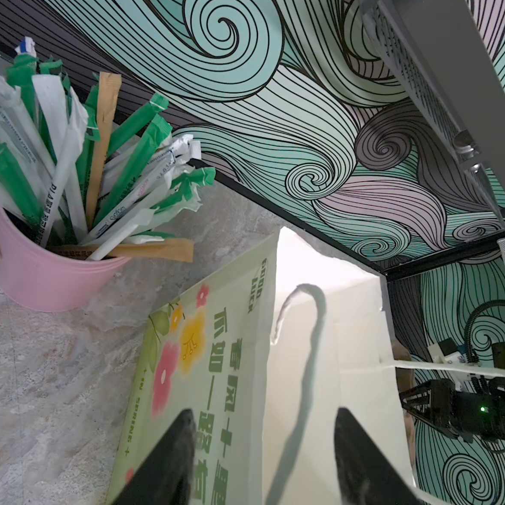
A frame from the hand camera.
Does the bag at (212, 367) appear on the left or right relative to the tool tip?
The bag at (212, 367)? left.
tcp to the bag at (212, 367) along the approach axis, how far
I need it in cm.
About 8.3 cm.
